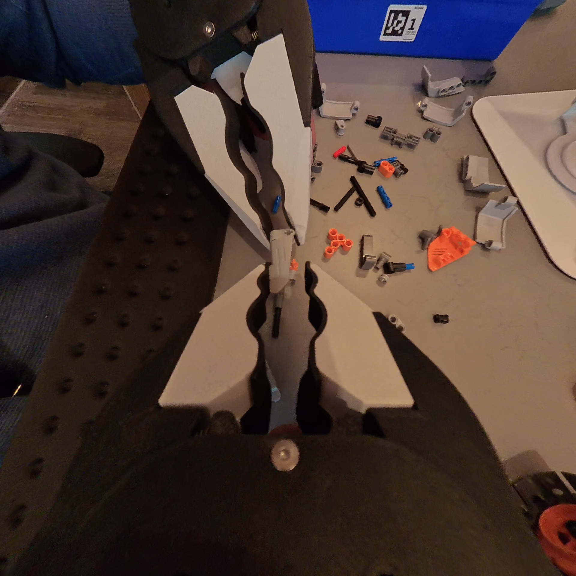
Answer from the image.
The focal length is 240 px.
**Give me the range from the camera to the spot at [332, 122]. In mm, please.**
261

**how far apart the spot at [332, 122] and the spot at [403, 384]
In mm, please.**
283

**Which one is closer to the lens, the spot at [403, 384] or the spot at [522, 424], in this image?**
spot at [403, 384]

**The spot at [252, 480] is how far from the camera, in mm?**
46

